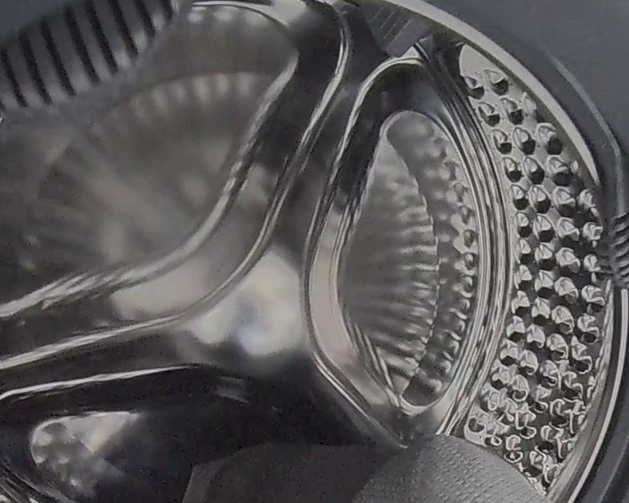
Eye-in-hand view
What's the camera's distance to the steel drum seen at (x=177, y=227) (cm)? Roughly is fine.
30 cm
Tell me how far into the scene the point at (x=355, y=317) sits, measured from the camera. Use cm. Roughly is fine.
35 cm
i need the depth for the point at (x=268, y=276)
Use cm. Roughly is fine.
32 cm
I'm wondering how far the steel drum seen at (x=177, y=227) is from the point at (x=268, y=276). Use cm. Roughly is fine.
7 cm
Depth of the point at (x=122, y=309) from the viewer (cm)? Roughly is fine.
30 cm
